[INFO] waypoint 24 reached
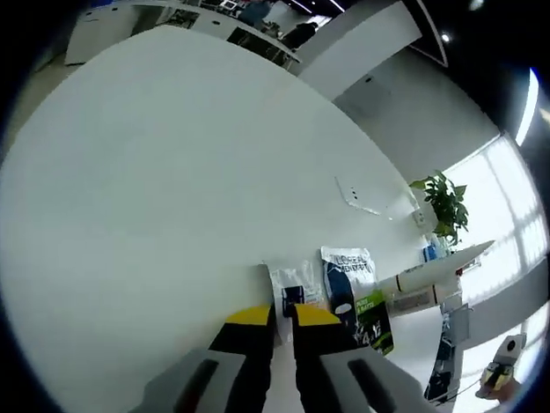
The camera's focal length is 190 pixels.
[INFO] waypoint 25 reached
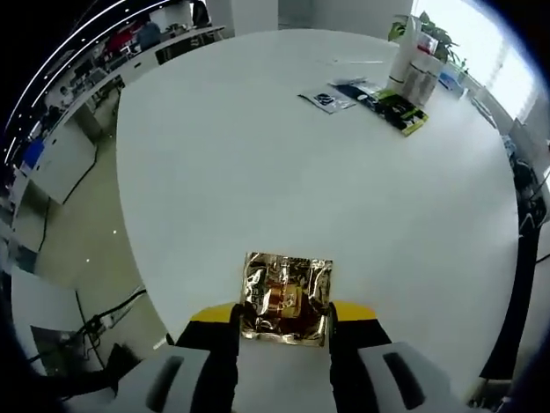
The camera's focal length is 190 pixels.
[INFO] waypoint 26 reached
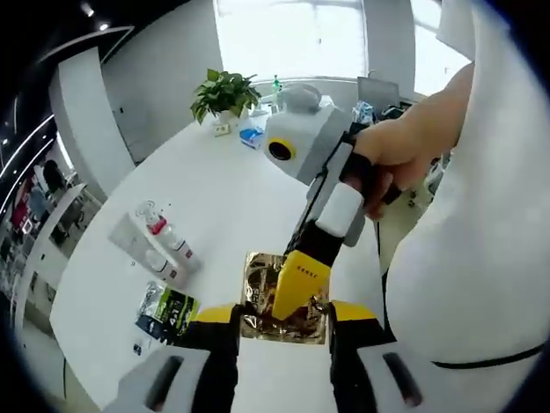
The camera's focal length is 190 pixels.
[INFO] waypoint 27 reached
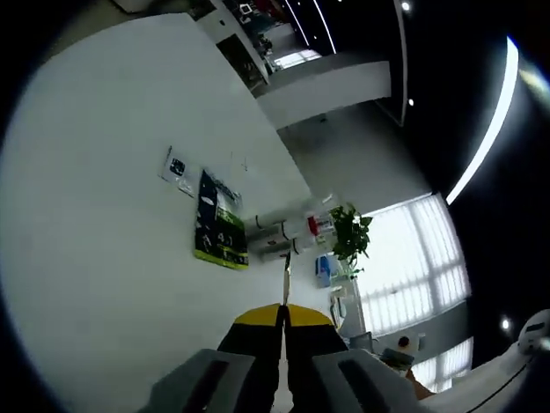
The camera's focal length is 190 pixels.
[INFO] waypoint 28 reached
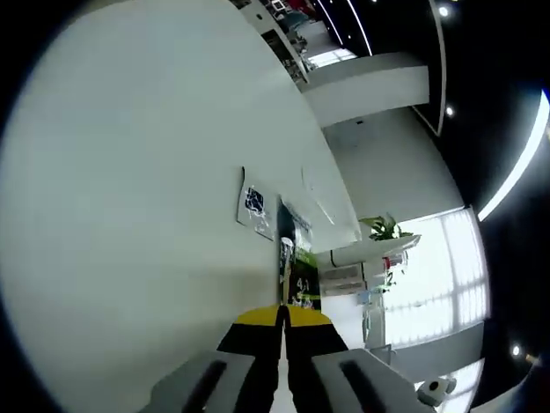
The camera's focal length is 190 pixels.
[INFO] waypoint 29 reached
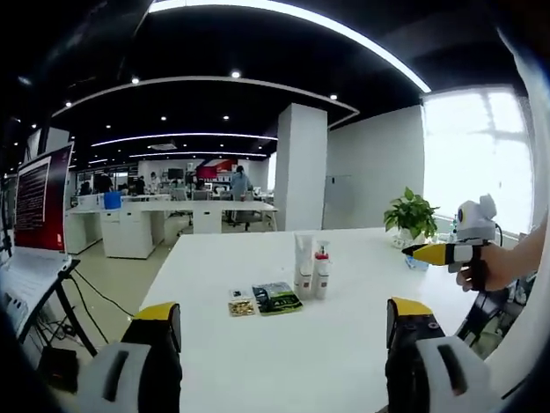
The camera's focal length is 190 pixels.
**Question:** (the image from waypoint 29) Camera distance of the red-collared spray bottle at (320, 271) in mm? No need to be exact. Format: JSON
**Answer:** {"answer_mm": 483}

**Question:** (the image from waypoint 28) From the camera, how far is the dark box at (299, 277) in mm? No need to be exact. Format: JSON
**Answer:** {"answer_mm": 229}

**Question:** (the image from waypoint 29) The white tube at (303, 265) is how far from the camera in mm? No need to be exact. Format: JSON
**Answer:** {"answer_mm": 493}

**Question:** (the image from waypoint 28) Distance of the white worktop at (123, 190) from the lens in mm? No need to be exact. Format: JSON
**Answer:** {"answer_mm": 78}

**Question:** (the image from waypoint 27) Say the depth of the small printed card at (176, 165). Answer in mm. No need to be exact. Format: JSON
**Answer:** {"answer_mm": 236}

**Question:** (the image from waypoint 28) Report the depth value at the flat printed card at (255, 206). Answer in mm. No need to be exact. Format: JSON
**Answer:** {"answer_mm": 192}

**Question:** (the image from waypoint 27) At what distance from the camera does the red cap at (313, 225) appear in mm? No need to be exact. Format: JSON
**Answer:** {"answer_mm": 356}

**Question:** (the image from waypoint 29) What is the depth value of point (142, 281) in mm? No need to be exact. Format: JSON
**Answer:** {"answer_mm": 1569}

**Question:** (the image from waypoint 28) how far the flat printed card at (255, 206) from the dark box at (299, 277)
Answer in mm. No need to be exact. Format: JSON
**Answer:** {"answer_mm": 113}

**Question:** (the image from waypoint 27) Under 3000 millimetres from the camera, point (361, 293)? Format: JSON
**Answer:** {"answer": true}

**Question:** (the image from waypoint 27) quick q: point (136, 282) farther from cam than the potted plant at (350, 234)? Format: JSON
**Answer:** {"answer": false}

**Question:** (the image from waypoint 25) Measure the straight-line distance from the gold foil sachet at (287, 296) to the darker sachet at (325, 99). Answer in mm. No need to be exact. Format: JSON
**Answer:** {"answer_mm": 253}

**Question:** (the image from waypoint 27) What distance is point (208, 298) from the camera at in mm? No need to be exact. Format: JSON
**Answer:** {"answer_mm": 209}

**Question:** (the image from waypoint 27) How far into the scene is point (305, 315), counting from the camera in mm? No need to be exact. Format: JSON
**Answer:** {"answer_mm": 87}

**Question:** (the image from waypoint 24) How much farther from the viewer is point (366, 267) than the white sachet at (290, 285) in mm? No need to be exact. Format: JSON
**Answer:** {"answer_mm": 80}

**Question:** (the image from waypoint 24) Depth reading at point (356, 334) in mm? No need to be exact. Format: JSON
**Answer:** {"answer_mm": 145}

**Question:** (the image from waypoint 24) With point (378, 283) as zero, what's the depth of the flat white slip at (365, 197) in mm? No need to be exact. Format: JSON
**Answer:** {"answer_mm": 130}

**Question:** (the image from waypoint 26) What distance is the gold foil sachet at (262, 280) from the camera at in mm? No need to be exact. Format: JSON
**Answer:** {"answer_mm": 121}

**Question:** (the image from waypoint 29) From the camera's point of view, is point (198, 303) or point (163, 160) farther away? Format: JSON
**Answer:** {"answer": "point (163, 160)"}

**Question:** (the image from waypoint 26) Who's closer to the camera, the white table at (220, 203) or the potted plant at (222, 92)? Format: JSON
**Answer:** {"answer": "white table"}

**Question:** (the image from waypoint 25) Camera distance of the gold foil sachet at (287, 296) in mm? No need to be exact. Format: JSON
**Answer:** {"answer_mm": 113}

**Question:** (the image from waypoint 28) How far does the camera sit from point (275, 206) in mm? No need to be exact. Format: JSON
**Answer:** {"answer_mm": 231}

